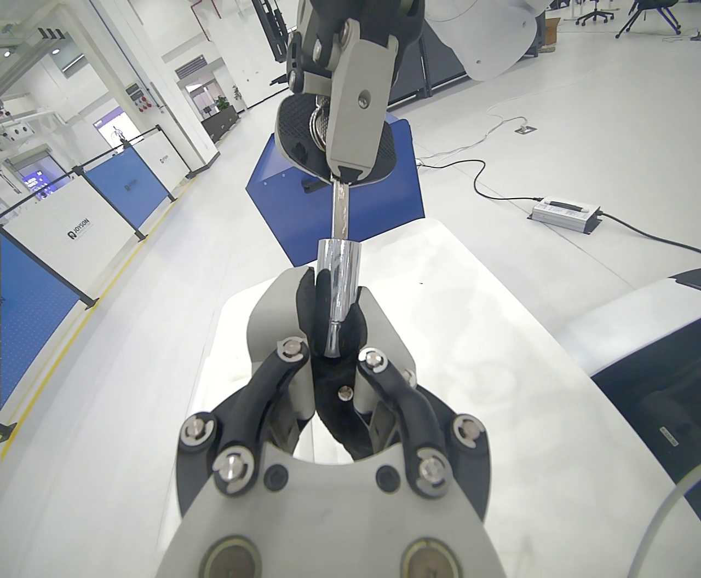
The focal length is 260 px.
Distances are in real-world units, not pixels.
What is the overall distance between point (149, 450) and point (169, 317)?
102.8cm

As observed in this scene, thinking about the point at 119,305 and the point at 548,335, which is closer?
the point at 548,335

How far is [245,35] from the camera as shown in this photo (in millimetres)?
5177

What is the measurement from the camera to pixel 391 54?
9.5 cm

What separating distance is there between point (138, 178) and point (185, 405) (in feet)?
14.572

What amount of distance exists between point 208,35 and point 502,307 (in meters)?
7.717

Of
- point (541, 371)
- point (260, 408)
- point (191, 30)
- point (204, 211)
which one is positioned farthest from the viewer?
point (191, 30)

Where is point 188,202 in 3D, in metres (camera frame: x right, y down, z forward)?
(-2.420, -1.505, 4.251)

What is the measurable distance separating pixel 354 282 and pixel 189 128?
662.4cm

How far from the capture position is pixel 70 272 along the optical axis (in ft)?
8.777

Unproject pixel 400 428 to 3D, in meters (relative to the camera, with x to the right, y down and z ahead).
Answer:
(0.018, 0.037, 0.071)

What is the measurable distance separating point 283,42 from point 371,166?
2425 mm

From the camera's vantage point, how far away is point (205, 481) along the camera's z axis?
2.38 inches

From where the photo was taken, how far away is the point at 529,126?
200.6 cm

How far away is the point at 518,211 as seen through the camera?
142.9 cm

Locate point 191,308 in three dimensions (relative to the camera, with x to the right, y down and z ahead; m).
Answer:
(-1.067, 0.112, 1.933)

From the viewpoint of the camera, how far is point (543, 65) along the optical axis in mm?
2829

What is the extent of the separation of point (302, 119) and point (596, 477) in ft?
1.314

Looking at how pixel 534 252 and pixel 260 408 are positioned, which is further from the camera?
pixel 534 252

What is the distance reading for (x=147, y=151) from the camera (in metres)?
4.479

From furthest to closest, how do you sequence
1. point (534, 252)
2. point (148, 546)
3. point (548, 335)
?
point (534, 252)
point (148, 546)
point (548, 335)

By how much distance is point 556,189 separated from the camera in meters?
1.437

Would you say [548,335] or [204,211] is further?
[204,211]
